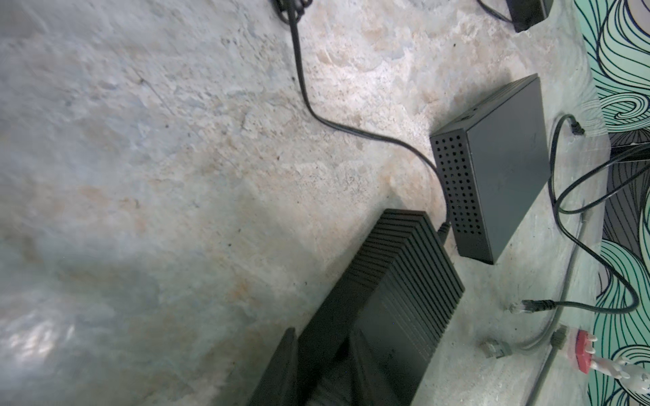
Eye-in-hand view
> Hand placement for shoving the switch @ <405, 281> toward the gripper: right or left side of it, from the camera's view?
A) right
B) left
A
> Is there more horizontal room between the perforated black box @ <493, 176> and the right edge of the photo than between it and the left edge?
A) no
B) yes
A
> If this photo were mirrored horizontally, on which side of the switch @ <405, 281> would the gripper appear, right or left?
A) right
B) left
A
